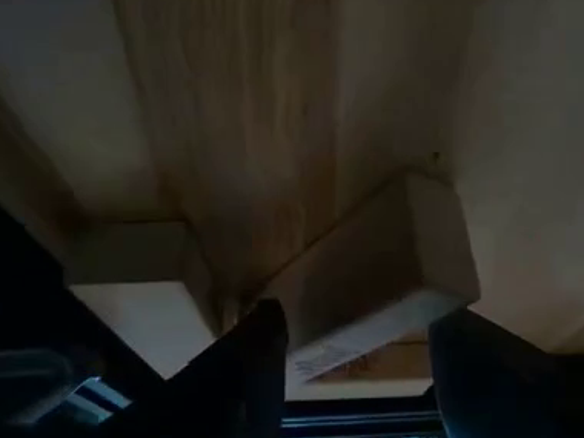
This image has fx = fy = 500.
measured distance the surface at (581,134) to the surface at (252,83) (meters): 0.058
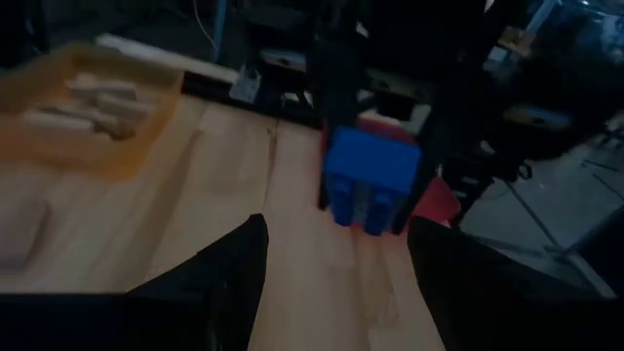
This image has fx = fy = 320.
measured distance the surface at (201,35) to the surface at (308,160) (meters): 3.134
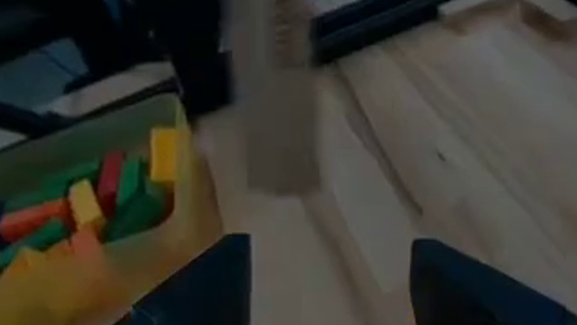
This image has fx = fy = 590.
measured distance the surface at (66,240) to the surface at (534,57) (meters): 0.443
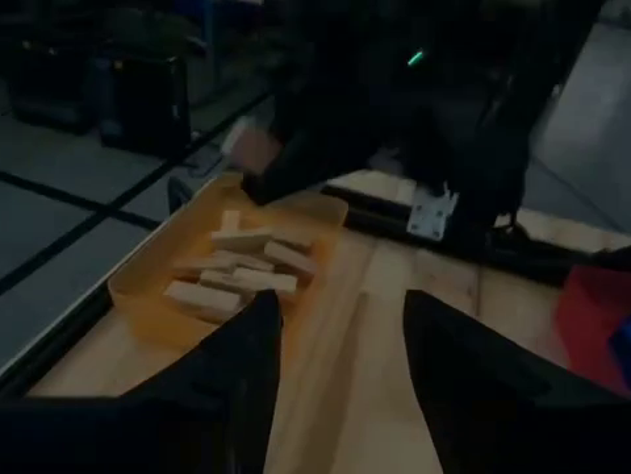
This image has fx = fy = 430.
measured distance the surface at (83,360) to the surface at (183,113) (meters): 2.097
